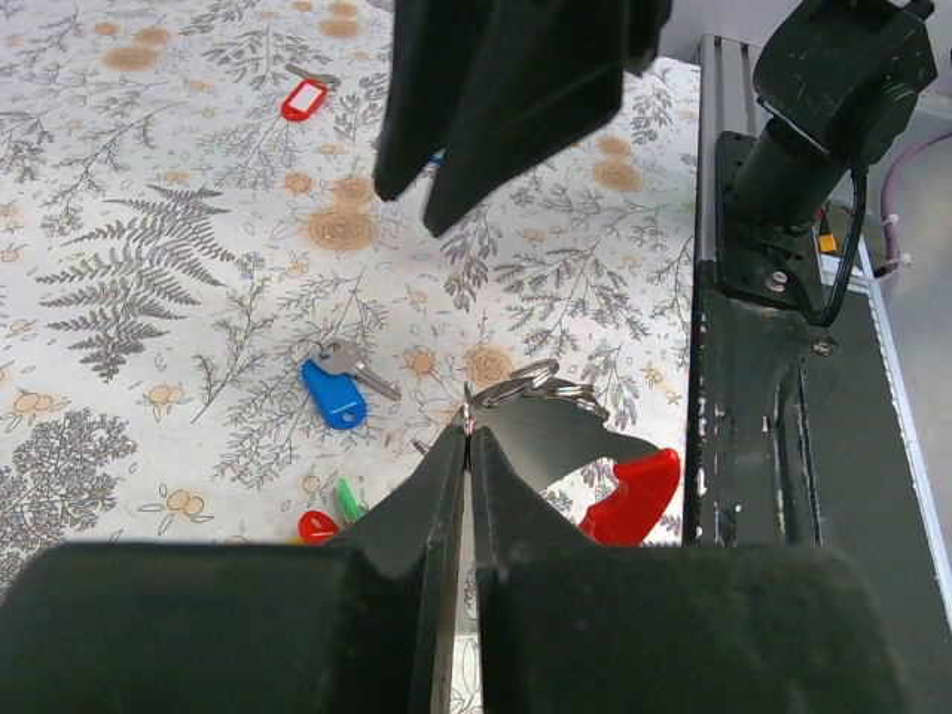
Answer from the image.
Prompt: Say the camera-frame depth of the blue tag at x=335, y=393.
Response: I'd estimate 0.297 m.

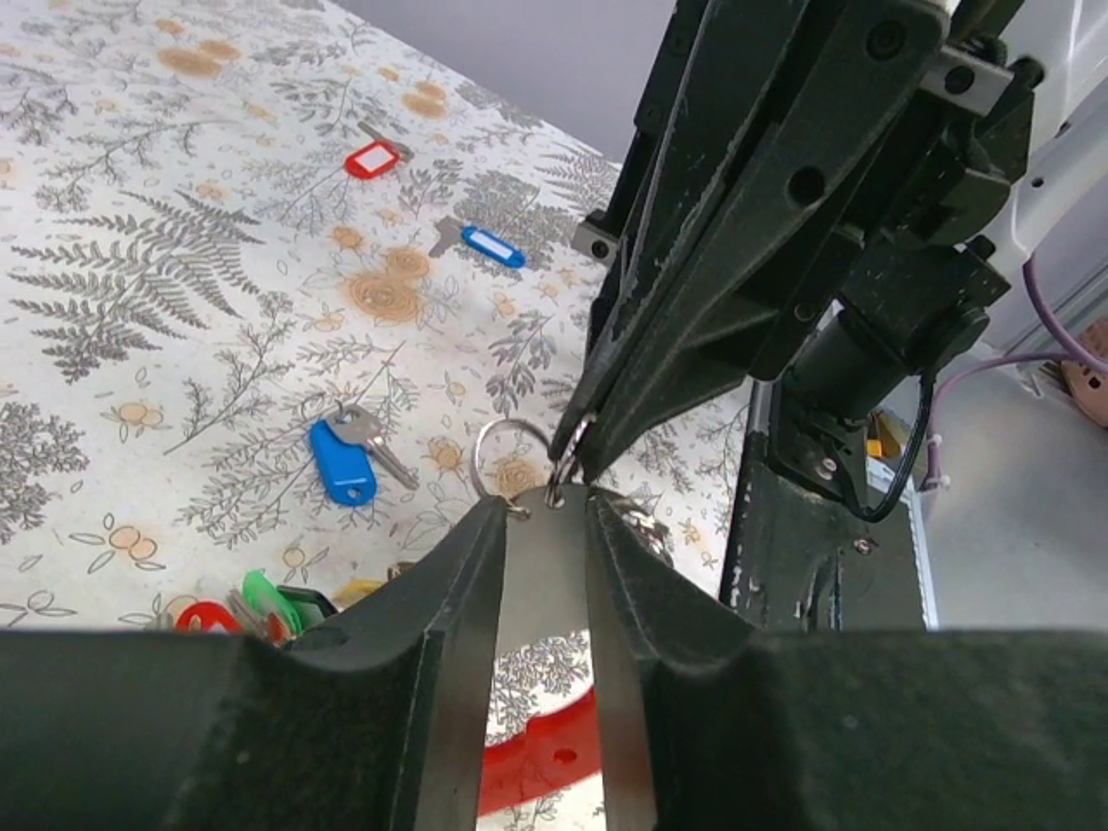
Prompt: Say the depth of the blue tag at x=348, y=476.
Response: I'd estimate 0.290 m.

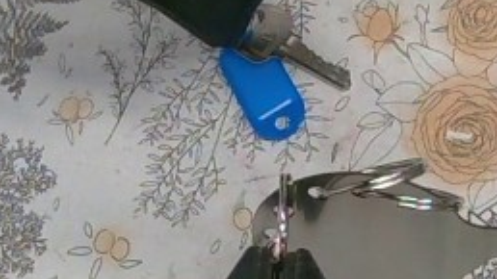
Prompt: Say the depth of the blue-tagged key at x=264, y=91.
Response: I'd estimate 0.285 m.

